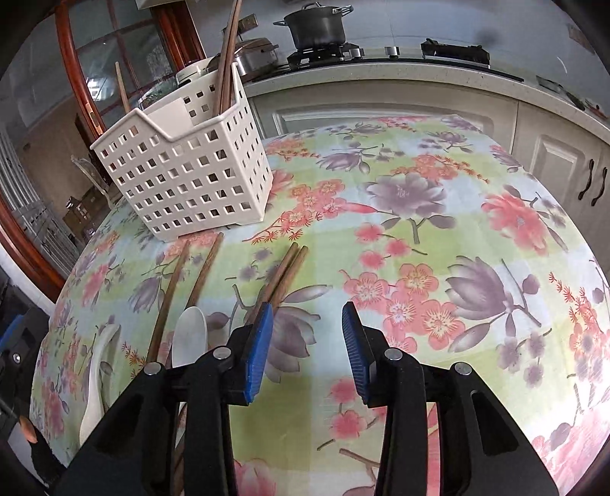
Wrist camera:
Input: I need the actual distance from pixel x=468, y=188 to pixel x=163, y=324, not the on-screen one.
Output: Best guess: 30.9cm.
Input: Which is nearest the camera out of pixel x=288, y=97 and pixel x=226, y=320?
Output: I'd say pixel x=226, y=320.
Input: What's the depth to pixel x=293, y=256?
Output: Around 18.1cm.
Input: Tell me how far into the scene pixel x=163, y=324 sits, measured from the camera.
Output: Roughly 16.5cm.
Input: how far is pixel x=328, y=293 from pixel x=293, y=256 in real life
Output: 4.4cm
Input: Please tell me whether pixel x=328, y=293 or pixel x=348, y=225 is farther from the camera.
Output: Pixel x=348, y=225 is the farther one.
Input: Camera-to-pixel x=468, y=188 range?
Output: Roughly 18.9cm from the viewpoint.
